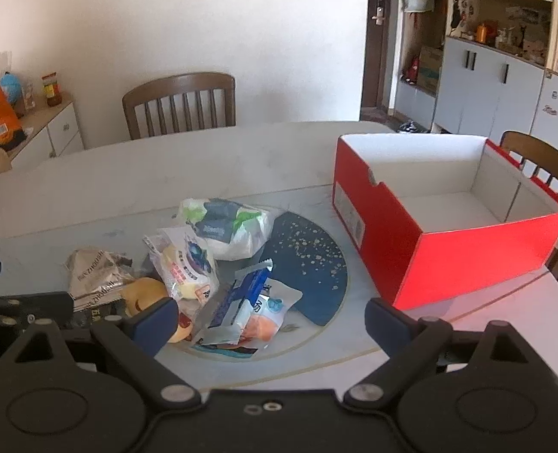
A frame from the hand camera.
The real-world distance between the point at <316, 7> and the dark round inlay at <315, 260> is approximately 120.6 centimeters.
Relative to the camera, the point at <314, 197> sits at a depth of 48.3 centimeters.
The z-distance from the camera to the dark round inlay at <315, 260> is 37.8 centimeters.
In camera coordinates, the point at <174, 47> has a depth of 107.7 centimeters.
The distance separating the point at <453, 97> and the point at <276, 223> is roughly 247.5 centimeters.
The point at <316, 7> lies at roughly 110.0 centimeters from the camera.
